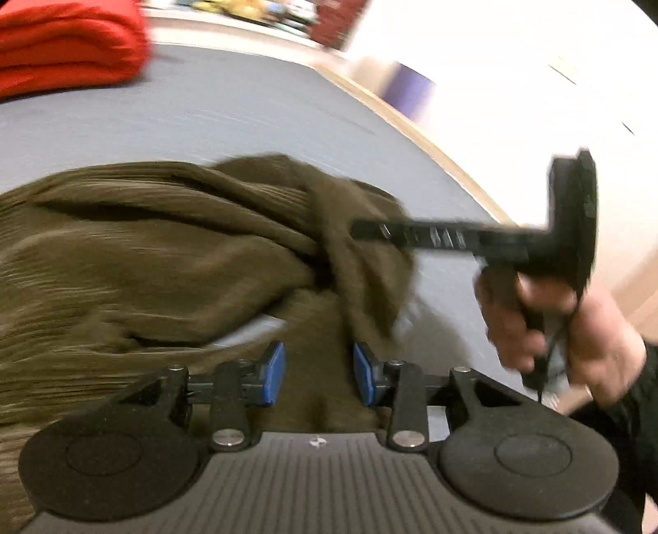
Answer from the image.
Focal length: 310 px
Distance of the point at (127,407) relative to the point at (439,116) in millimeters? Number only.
1490
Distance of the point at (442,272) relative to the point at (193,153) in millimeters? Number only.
446
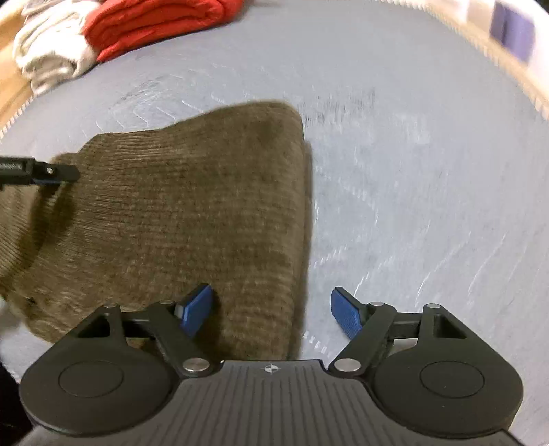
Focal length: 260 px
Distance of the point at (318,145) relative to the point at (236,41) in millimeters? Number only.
521
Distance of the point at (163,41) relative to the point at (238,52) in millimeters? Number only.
468
